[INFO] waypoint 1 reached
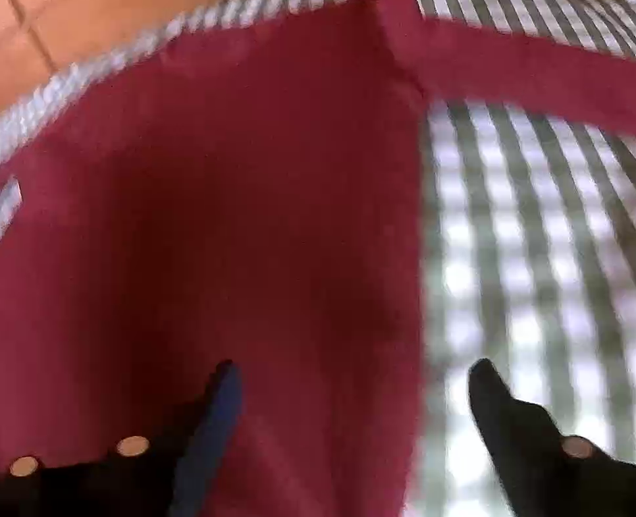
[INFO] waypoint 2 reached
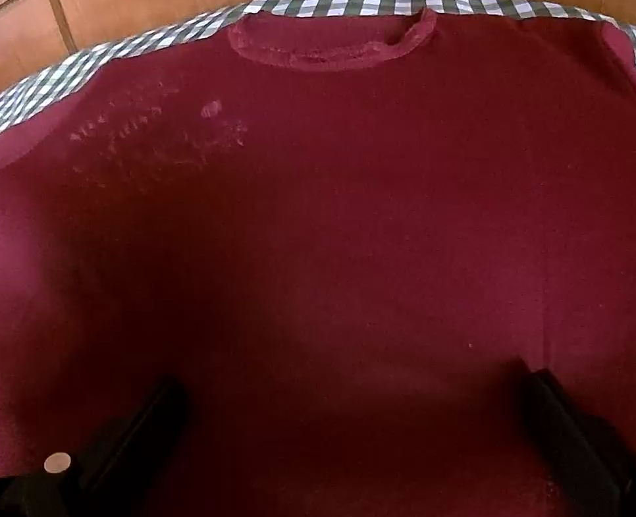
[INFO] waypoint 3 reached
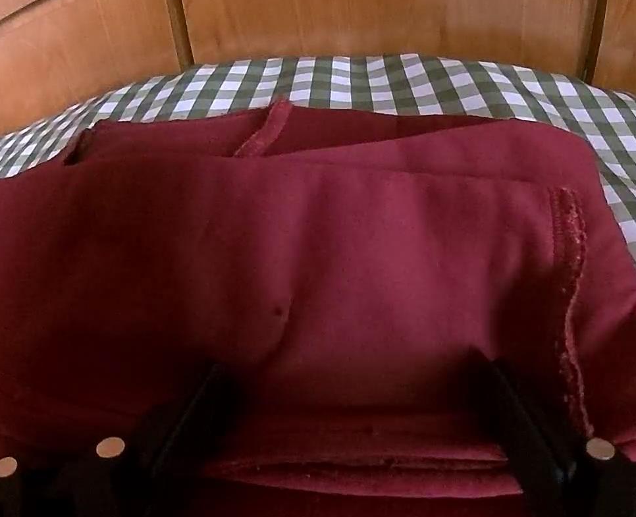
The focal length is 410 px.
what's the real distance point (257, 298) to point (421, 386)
6 centimeters
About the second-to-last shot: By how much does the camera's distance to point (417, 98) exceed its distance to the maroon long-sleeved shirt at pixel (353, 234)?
4 centimeters
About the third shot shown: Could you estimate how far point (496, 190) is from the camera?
14 centimeters
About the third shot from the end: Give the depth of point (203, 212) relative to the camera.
24 centimeters
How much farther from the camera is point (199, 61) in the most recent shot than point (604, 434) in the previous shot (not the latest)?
29 centimeters
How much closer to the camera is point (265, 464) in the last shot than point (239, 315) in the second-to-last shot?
3 centimeters
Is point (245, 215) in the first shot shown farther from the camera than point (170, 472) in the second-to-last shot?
yes
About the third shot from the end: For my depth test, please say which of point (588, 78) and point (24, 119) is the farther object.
point (24, 119)
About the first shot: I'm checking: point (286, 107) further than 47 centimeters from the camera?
no
